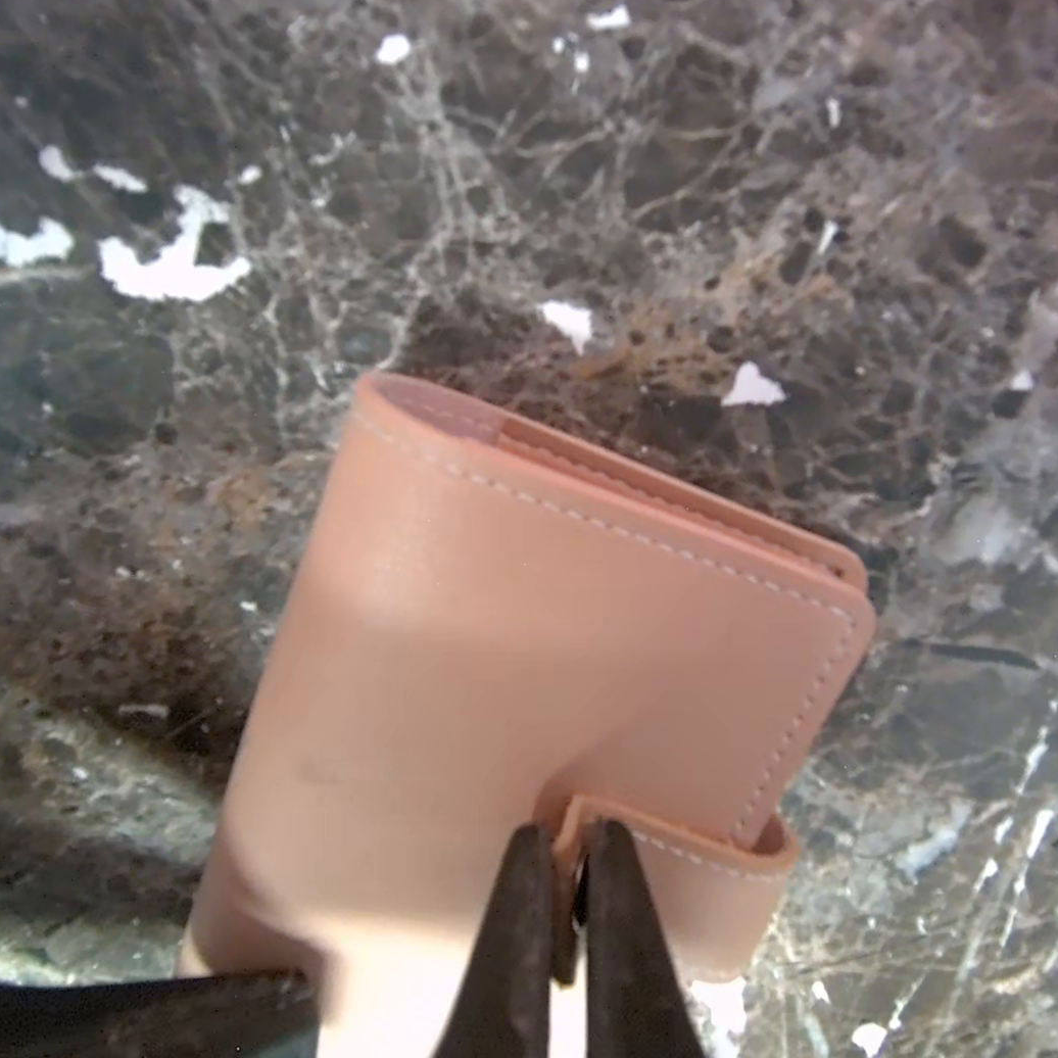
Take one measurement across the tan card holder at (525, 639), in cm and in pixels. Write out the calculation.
Actual size ~ 8.0 cm
Edges: (261, 678), (797, 862)
Apparent size = sqrt((797 - 261)**2 + (862 - 678)**2) = 567 px
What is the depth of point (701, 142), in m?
0.09
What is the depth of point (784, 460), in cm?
10.2
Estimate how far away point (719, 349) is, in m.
0.10
